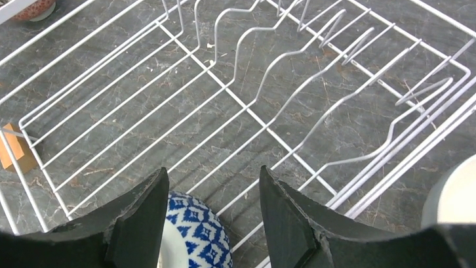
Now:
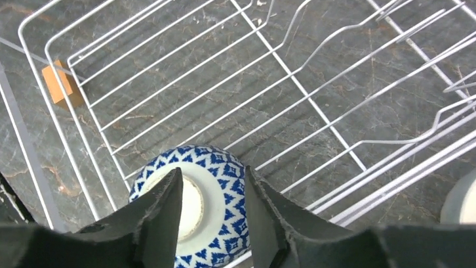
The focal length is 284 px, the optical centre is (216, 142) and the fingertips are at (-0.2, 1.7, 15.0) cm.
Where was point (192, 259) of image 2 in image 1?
out of view
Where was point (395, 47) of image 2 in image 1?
[343, 70]
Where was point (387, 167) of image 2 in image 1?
[356, 185]
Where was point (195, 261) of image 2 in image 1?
out of view
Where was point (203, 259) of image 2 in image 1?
out of view
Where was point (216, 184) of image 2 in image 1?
[176, 233]
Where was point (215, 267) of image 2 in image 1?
out of view
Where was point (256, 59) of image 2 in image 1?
[209, 97]
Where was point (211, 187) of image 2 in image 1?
[170, 237]
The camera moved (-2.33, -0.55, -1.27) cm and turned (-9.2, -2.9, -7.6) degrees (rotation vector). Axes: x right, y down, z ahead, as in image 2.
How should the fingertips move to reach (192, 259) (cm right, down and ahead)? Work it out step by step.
Same point in image 1: out of view, so can't triangulate
Estimated depth ≈ 20.6 cm
Right of the camera = (x - centre x) * depth / focal length = (192 - 216) * 20.6 / 284 = -1.7 cm
Down from the camera = (y - centre y) * depth / focal length = (259 - 142) * 20.6 / 284 = 8.5 cm
From the fingertips = (right, down, depth) - fingertips = (-1.7, 8.5, 20.6) - (-0.2, 1.7, 15.0) = (-1.5, 6.8, 5.6) cm
Between the fingers? no
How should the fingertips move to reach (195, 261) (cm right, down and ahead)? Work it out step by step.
Same point in image 1: out of view, so can't triangulate
Estimated depth ≈ 20.7 cm
Right of the camera = (x - centre x) * depth / focal length = (195 - 216) * 20.7 / 284 = -1.5 cm
Down from the camera = (y - centre y) * depth / focal length = (261 - 142) * 20.7 / 284 = 8.7 cm
From the fingertips = (right, down, depth) - fingertips = (-1.5, 8.7, 20.7) - (-0.2, 1.7, 15.0) = (-1.3, 7.0, 5.7) cm
Between the fingers? no
